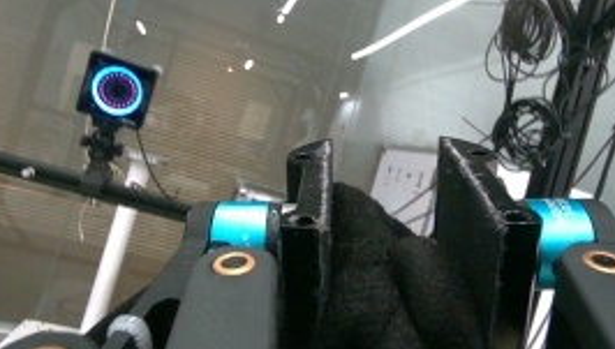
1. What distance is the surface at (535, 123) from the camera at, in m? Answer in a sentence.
The depth of the surface at (535, 123) is 1.227 m.
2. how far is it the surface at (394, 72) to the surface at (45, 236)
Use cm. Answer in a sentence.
The surface at (394, 72) and the surface at (45, 236) are 196.1 cm apart.
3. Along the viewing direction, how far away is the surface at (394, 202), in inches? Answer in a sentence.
The surface at (394, 202) appears at a camera distance of 92.4 in.
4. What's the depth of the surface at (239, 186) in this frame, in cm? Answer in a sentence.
The camera sees the surface at (239, 186) at a depth of 258.6 cm.
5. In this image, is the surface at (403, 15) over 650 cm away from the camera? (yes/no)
no
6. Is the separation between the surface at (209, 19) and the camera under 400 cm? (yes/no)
yes
